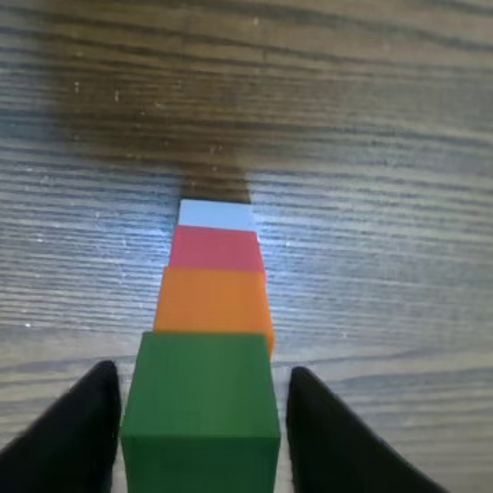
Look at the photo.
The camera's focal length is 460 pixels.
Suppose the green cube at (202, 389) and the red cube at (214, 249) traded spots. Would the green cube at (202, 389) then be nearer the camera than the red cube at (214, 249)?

No.

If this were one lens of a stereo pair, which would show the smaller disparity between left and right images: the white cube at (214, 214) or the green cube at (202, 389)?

The white cube.

